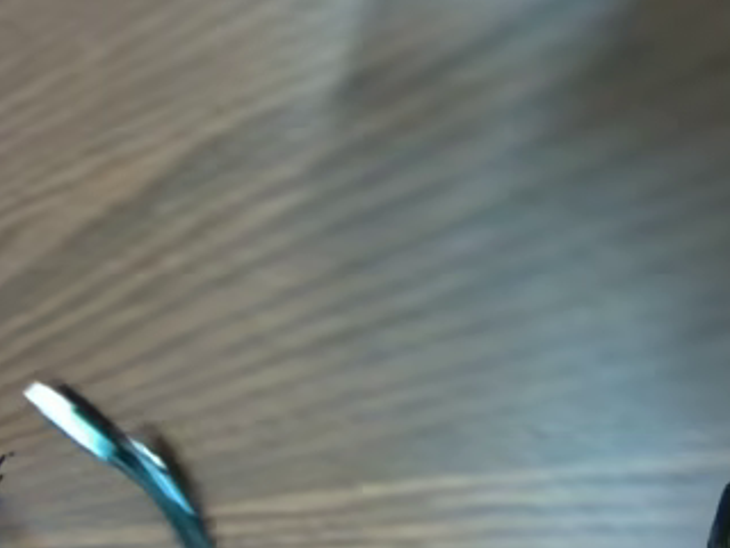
[INFO] the point at (x=621, y=441) depth: 0.202 metres
[INFO] the point at (x=655, y=229) depth estimate: 0.173 metres
[INFO] depth of the point at (x=598, y=505): 0.214 metres
[INFO] the point at (x=391, y=341) camera depth: 0.211 metres
[INFO] the point at (x=564, y=348) depth (from camera): 0.195 metres
[INFO] camera-to-point at (x=630, y=526) distance: 0.214 metres
[INFO] depth reading for the point at (x=343, y=400): 0.226 metres
